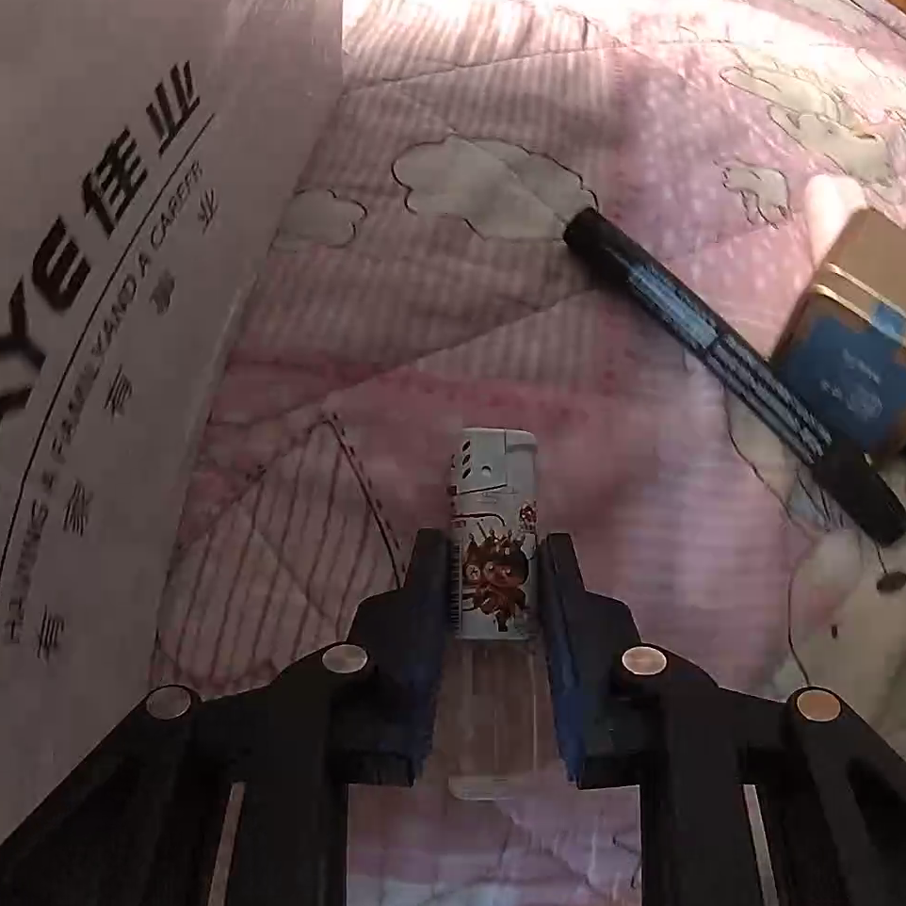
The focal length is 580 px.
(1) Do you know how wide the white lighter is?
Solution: 1.7 cm
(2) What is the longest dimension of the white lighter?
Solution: 4.5 cm
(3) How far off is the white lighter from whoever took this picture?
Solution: 12.4 cm
